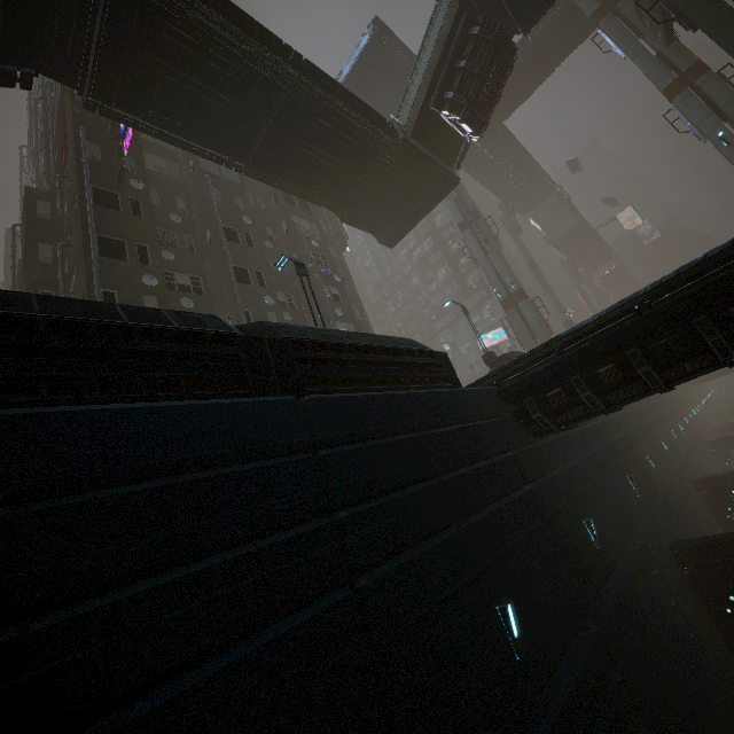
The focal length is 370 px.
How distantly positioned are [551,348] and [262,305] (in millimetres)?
15201

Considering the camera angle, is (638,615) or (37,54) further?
(37,54)

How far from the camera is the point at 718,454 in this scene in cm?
3462

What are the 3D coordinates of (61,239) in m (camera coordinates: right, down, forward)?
(-16.17, -6.77, 19.42)

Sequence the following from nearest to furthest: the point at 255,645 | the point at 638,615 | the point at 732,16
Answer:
the point at 255,645
the point at 638,615
the point at 732,16

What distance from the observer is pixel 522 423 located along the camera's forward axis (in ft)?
34.8

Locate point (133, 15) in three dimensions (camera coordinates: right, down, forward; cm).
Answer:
(-741, -1116, 1166)

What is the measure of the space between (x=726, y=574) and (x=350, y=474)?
15.6 metres

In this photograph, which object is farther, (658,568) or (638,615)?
(658,568)

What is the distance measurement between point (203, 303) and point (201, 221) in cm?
579

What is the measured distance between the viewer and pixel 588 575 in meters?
9.50

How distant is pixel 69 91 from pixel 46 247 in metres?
8.17

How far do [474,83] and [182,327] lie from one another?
19702mm

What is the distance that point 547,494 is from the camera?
9.71 meters

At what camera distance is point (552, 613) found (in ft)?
25.4

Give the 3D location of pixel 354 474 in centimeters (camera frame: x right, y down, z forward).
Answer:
(-19, 171, 584)

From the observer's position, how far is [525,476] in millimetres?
9445

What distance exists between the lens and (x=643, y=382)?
8664mm

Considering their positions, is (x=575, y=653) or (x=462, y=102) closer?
(x=575, y=653)

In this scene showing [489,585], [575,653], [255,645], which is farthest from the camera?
[575,653]

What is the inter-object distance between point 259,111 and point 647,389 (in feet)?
56.7

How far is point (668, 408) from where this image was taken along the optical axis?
3164 centimetres

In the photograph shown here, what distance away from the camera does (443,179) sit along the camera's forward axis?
21625 millimetres
